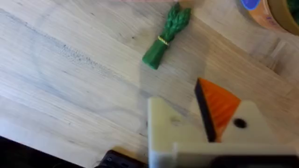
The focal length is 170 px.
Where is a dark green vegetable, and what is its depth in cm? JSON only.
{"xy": [166, 37], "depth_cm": 26.5}
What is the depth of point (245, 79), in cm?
29.3
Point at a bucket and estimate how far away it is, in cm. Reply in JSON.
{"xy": [275, 17], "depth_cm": 20.7}
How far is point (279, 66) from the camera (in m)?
0.289
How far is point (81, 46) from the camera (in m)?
0.273
